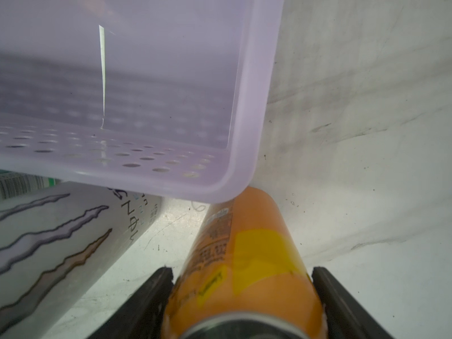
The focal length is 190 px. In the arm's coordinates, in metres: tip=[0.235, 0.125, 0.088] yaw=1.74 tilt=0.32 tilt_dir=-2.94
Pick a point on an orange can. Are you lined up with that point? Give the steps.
Orange can: pixel (251, 258)
Going straight down, the gripper lands at: (244, 217)
Offset right in the picture ≈ 0.003 m
Offset up in the picture ≈ 0.022 m (measured in the arm's xy plane; from this camera angle, the point appears below the landing spot)
Picture right, in the arm's axes = (cos(yaw), sin(yaw)) = (cos(1.74), sin(1.74)) = (-0.168, 0.986)
Picture up, in the arm's axes = (-sin(yaw), cos(yaw)) = (-0.986, -0.168)
Move = offset right · picture right + offset up · picture up = 0.003 · (-0.168, 0.986) + 0.022 · (-0.986, -0.168) = (-0.022, -0.001) m
Goal = tip + move = (0.235, 0.125) + (-0.022, -0.001) = (0.213, 0.124) m
Distance to move = √((-0.022)² + (-0.001)²) = 0.022 m
Lined up (within 0.02 m)? 0.022 ≥ 0.02, so no
